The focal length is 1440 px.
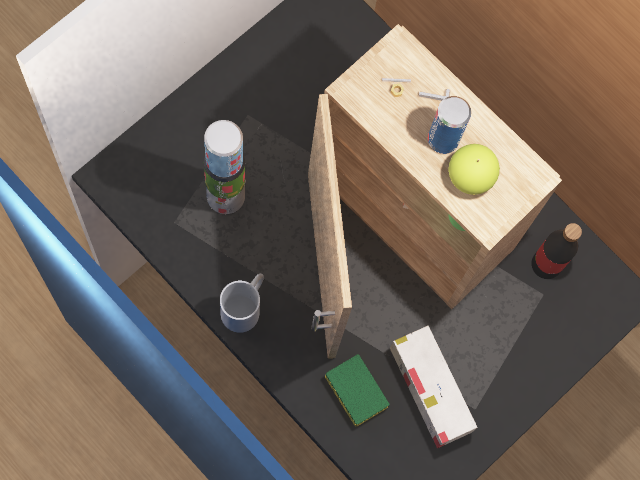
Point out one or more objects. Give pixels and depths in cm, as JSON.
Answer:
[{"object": "mug", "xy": [241, 304], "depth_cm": 271.5}, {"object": "box", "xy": [433, 386], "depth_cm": 262.6}]

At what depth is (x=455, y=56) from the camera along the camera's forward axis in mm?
3329

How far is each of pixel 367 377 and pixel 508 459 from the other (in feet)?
3.523

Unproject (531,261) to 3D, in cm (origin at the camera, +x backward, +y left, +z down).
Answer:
(-277.2, -40.9, 4.2)

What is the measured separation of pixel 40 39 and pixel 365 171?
68.7 centimetres

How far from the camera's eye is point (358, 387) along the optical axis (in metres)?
2.656

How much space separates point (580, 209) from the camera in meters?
3.375

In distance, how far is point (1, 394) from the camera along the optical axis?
359.5 centimetres

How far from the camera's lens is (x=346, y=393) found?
2652 millimetres

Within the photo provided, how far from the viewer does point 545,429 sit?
3643 mm

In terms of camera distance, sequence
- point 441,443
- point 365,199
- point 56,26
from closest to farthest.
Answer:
point 56,26
point 441,443
point 365,199

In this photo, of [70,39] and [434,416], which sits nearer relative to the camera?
[70,39]

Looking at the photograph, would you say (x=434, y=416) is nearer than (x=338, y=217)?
No

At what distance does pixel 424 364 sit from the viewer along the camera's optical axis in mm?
2636

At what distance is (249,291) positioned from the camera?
104.85 inches

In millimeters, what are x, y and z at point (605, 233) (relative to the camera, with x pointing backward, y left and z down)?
(-3357, -668, -15)

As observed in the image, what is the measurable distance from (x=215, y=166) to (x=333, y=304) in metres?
0.317

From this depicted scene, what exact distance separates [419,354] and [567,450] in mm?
1133
